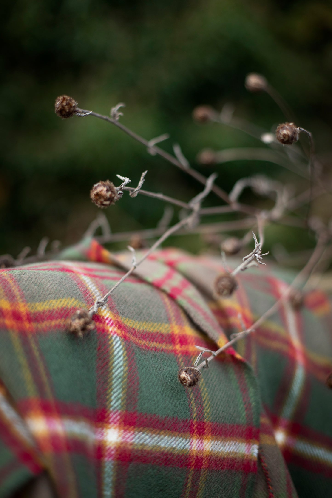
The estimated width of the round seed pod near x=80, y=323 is 1.2 cm.
